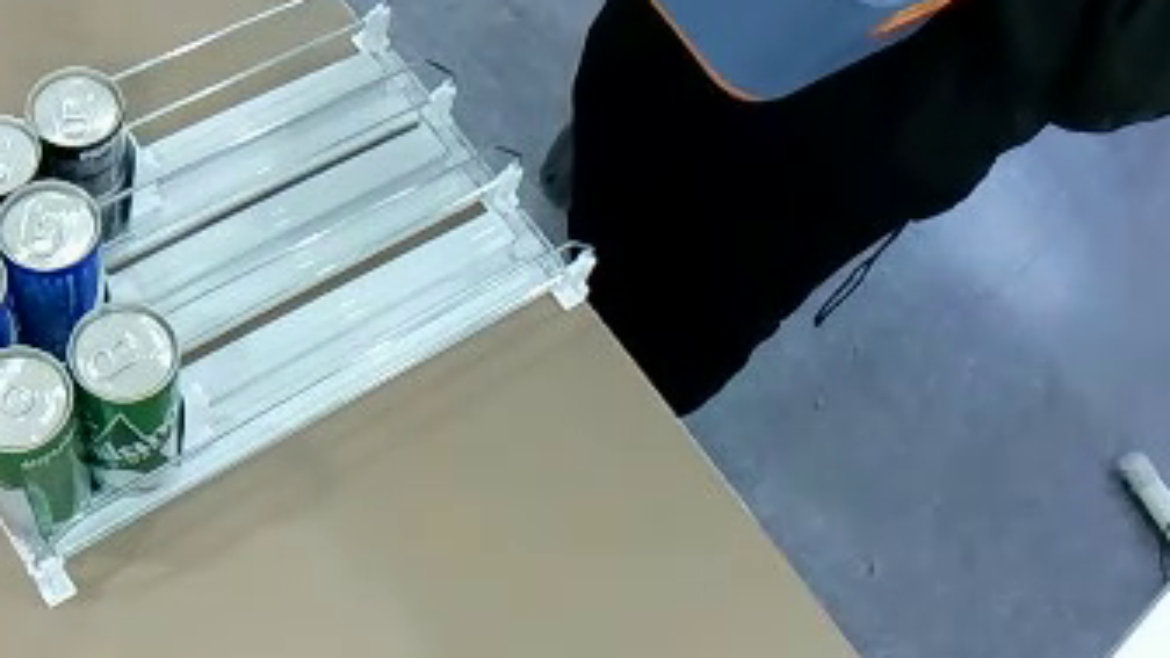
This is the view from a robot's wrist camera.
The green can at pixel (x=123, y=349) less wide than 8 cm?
Yes

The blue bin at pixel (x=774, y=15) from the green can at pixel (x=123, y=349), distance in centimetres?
My estimate is 35.7 cm.

